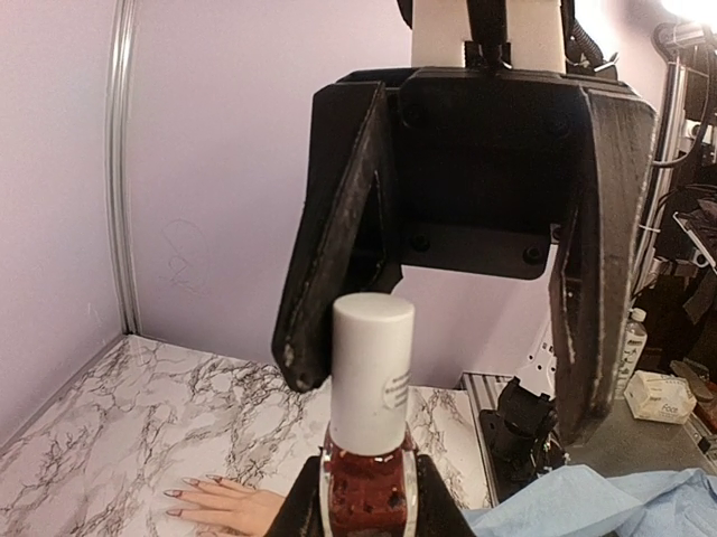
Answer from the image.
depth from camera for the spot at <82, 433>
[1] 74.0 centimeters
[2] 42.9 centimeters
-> [2]
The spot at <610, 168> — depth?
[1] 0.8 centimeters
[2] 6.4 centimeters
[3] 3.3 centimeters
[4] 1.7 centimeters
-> [2]
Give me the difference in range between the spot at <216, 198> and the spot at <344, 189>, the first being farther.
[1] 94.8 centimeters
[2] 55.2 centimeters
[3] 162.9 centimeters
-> [2]
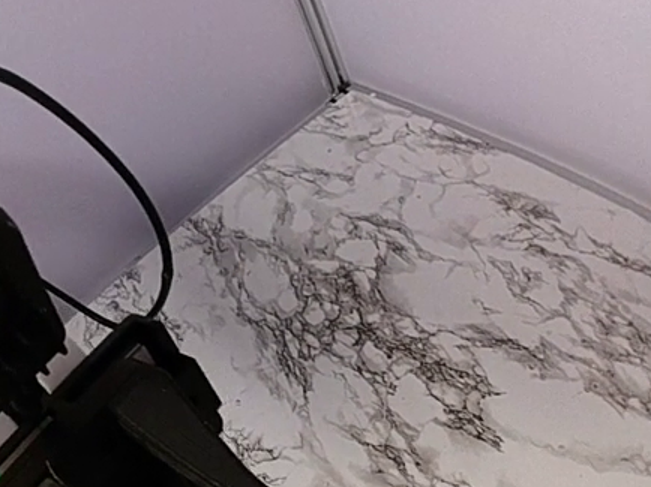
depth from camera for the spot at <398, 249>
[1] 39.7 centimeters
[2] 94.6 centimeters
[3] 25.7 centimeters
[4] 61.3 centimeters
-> [4]
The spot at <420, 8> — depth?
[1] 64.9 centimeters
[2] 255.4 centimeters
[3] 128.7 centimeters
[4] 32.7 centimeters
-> [1]
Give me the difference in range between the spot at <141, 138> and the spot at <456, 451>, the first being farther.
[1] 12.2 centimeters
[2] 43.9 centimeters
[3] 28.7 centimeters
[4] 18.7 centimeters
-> [3]
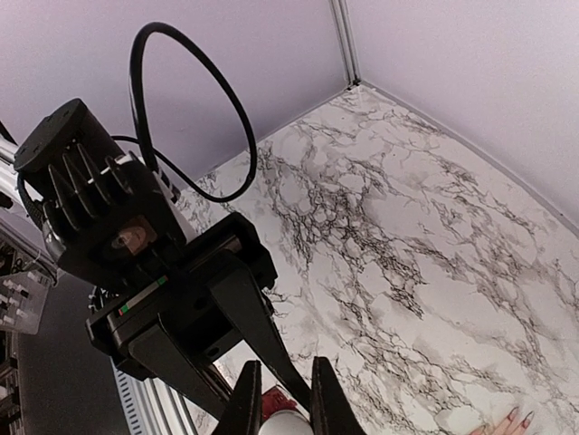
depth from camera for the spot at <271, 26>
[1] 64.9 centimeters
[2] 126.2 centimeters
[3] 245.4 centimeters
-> [1]
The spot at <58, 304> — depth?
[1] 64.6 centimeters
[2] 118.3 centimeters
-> [1]
